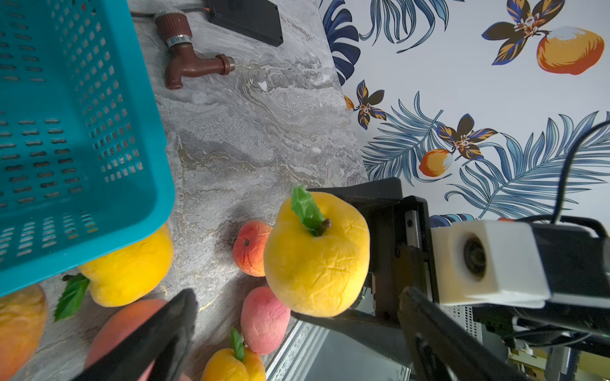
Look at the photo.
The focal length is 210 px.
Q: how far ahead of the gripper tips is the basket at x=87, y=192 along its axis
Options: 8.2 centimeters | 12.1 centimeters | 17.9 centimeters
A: 12.1 centimeters
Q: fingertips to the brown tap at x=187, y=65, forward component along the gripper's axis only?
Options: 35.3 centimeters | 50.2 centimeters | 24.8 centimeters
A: 24.8 centimeters
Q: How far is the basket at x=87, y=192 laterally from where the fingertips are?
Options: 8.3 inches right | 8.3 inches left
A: 8.3 inches left
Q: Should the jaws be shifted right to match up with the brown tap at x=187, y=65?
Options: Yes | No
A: No
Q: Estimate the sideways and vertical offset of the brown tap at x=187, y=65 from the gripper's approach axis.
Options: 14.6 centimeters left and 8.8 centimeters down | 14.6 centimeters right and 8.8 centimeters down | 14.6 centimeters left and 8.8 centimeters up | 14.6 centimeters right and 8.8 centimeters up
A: 14.6 centimeters left and 8.8 centimeters up
